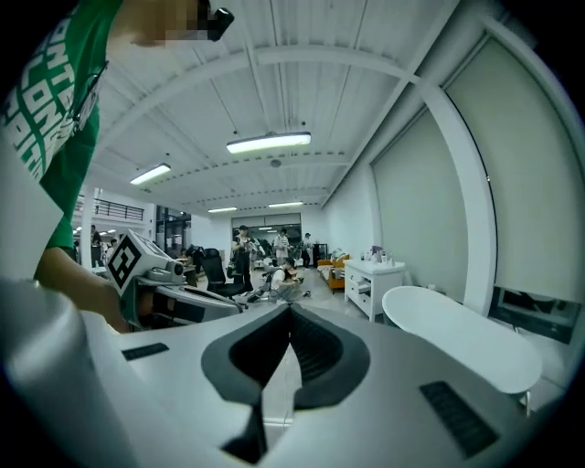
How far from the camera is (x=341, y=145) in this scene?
2.239 metres

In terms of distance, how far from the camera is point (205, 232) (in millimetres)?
4561

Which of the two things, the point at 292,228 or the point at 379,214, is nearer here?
the point at 379,214

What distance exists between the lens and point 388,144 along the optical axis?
1.664 m

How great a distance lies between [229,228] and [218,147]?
9.916 ft

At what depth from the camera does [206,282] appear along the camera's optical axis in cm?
400.2

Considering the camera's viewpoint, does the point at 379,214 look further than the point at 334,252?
No

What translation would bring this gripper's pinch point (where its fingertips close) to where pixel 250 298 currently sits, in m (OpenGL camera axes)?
(-0.842, -1.250, -2.561)

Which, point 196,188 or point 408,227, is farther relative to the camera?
point 196,188

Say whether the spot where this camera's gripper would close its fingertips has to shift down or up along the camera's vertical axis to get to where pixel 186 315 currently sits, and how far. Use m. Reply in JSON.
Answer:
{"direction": "down", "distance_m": 0.038}

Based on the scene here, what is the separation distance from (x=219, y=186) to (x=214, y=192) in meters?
0.500

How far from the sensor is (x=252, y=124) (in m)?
1.654

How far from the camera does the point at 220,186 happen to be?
3.634 m

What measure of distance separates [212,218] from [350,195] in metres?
4.585

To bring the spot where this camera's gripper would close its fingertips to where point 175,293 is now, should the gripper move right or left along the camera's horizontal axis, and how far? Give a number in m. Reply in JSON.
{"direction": "left", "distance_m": 0.127}

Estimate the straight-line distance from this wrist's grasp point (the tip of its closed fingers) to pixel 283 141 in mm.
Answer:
2087

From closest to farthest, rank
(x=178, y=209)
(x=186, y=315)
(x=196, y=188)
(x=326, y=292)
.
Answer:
(x=186, y=315), (x=326, y=292), (x=196, y=188), (x=178, y=209)

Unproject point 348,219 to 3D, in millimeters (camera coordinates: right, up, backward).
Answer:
(1451, 413, -3333)

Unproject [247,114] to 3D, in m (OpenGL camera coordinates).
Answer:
(-0.597, 1.635, -1.448)

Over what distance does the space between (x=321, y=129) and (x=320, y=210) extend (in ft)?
10.565

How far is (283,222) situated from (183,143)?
3672mm

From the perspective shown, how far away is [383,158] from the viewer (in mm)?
1910

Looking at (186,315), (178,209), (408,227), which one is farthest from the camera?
(178,209)

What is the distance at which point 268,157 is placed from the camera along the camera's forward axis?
8.399ft

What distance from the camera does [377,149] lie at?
183.1 centimetres

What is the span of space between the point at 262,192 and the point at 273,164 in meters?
2.446

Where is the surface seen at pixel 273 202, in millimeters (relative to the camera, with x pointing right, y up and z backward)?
(-618, 1162, -4648)
